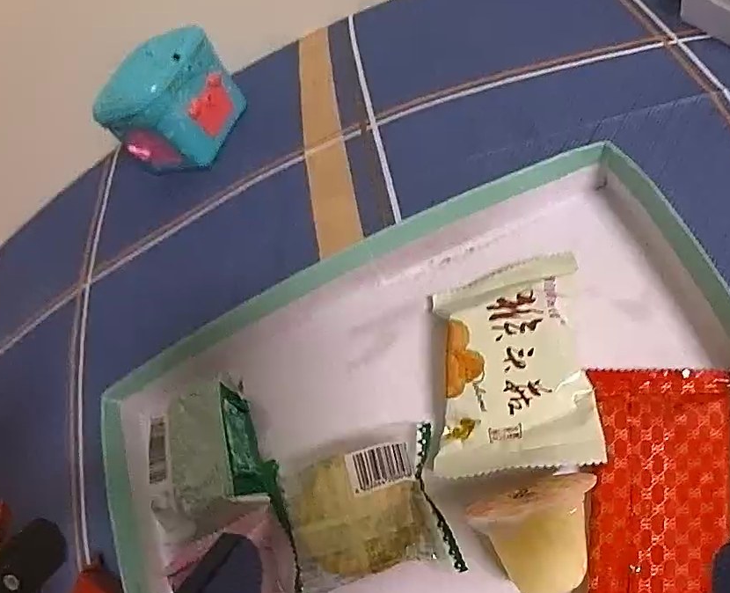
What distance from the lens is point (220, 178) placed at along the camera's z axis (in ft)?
1.198

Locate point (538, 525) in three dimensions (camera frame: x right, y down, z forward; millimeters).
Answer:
(53, 72, 153)

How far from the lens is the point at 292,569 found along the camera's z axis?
0.205m

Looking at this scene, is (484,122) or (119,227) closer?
(484,122)

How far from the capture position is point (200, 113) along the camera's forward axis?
1.173 ft

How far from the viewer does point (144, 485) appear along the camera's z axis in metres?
0.265

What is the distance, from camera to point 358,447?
231 mm

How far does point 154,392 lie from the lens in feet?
0.916

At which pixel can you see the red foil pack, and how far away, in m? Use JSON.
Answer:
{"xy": [658, 522], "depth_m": 0.158}

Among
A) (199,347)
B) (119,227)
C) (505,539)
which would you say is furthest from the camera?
(119,227)

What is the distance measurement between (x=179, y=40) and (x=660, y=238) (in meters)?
0.326

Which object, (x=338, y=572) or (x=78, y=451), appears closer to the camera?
(x=338, y=572)

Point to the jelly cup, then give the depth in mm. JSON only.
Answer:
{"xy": [539, 539], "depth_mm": 154}

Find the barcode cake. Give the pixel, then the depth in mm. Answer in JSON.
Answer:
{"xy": [363, 517], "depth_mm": 191}

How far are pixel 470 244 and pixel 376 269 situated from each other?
0.046m

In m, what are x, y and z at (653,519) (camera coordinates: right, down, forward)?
(0.100, 0.078, 0.159)

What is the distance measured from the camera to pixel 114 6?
36.3cm

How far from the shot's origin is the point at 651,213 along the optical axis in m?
0.211

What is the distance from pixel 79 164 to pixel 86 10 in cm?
15.8

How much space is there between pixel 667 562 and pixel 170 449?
0.718 ft
